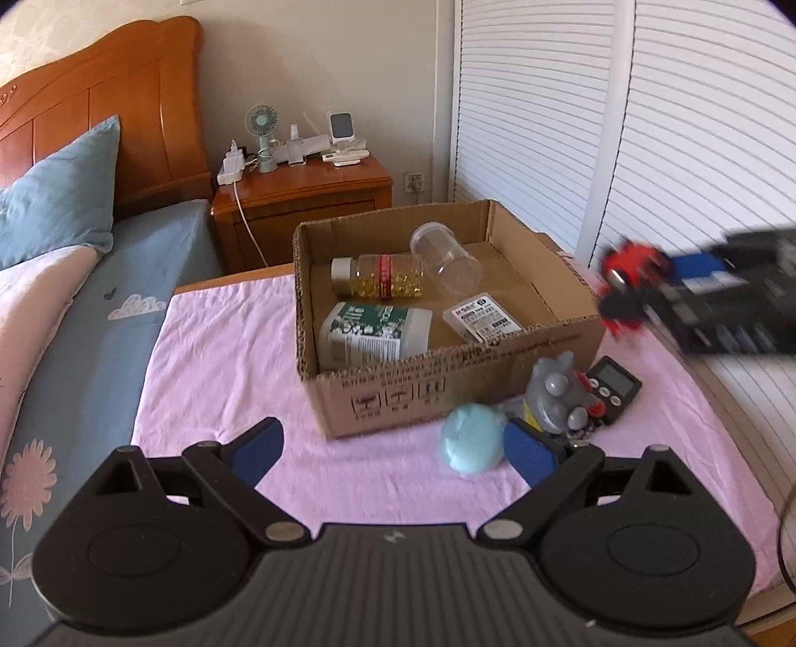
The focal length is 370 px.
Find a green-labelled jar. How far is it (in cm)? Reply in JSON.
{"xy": [373, 334], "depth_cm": 27.6}
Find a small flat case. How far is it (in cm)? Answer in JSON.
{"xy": [483, 319], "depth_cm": 34.1}
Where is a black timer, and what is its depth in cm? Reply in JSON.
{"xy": [615, 388], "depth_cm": 30.1}
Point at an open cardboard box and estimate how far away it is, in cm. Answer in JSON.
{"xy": [448, 383], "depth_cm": 26.7}
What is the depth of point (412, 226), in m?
0.446
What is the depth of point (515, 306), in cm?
37.0
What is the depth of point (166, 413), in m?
0.299
